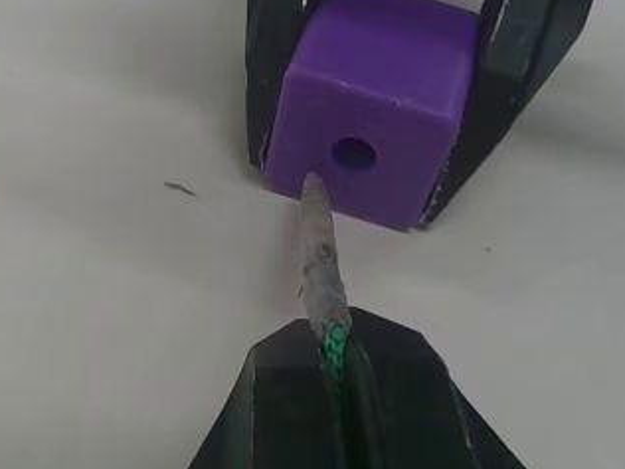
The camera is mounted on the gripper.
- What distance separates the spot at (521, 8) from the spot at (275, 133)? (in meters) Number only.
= 0.046
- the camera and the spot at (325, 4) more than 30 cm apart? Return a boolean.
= false
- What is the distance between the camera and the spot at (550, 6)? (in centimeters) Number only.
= 13.4
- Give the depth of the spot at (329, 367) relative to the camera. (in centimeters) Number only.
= 8.1
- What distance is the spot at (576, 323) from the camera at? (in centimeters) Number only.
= 13.8
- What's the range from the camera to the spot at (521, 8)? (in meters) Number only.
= 0.134
